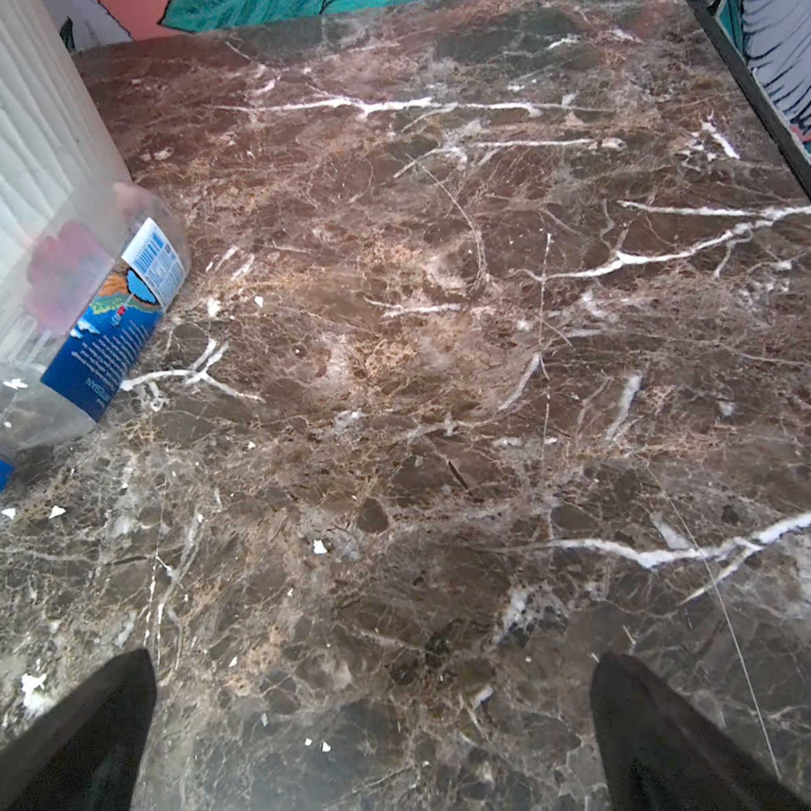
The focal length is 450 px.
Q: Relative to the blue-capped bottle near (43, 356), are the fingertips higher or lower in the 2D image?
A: lower
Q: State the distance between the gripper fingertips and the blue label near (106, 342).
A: 0.23 meters
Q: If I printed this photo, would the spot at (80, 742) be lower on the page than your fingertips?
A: yes
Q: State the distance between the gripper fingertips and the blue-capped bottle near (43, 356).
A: 0.22 meters
